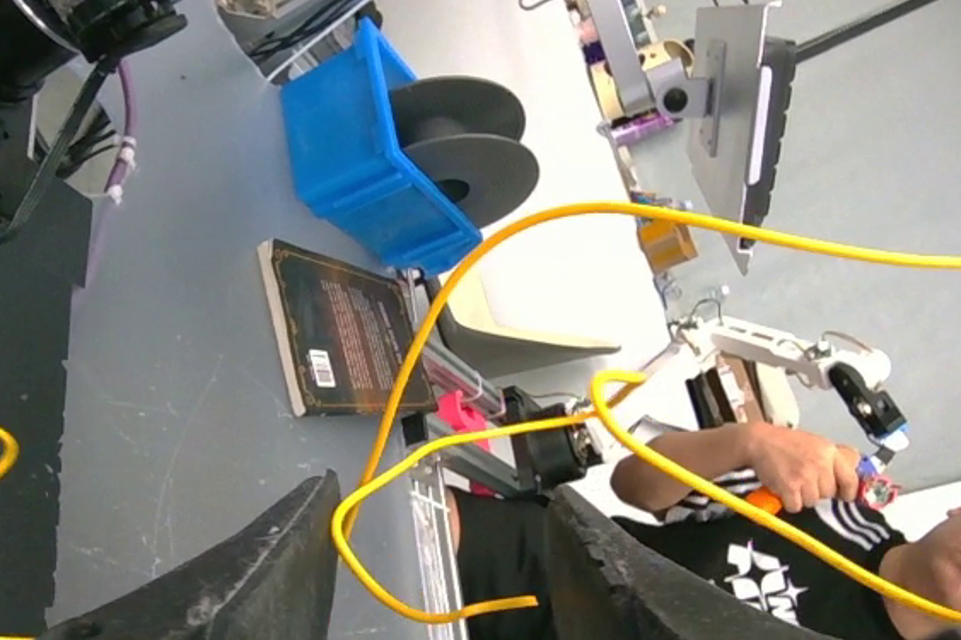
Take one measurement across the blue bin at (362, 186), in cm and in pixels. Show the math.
Actual size: about 22.8 cm
Opposite edges: (326, 62), (410, 266)
Size in pixels = sqrt((410 - 326)^2 + (266 - 62)^2) = 221 px
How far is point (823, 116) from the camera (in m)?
2.62
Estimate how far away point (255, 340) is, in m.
0.56
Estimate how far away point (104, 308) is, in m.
0.43
